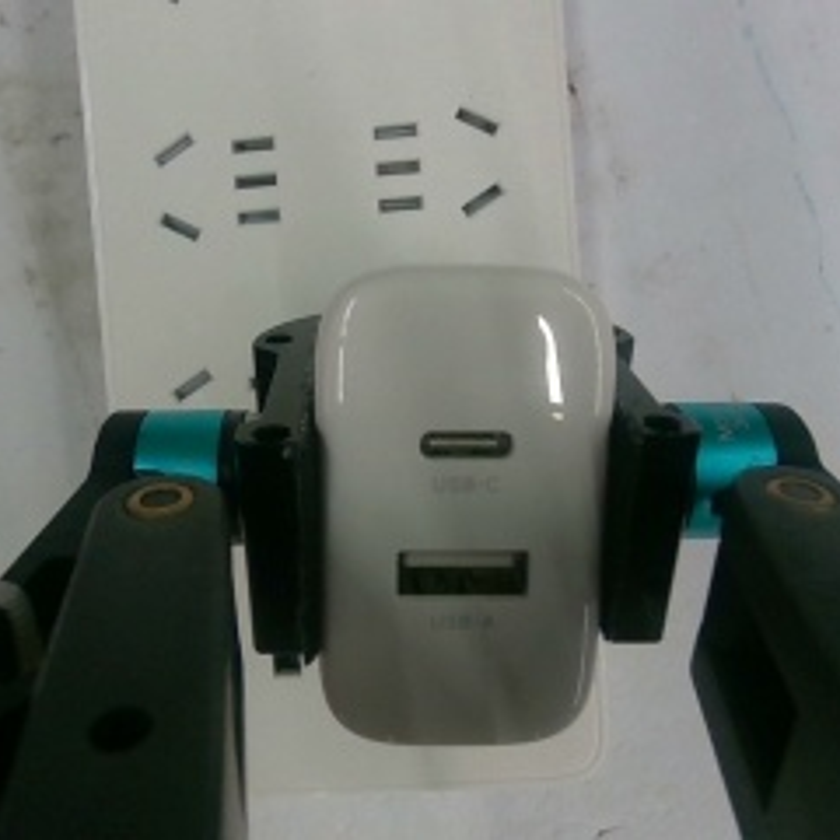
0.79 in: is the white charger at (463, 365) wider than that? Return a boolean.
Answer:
true
